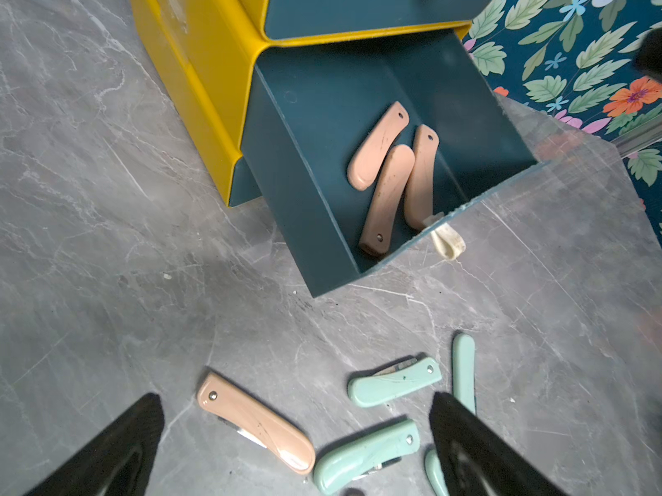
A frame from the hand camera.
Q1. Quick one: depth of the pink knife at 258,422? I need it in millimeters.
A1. Around 203 millimetres.

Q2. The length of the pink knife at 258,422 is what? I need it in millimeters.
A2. Around 103 millimetres.

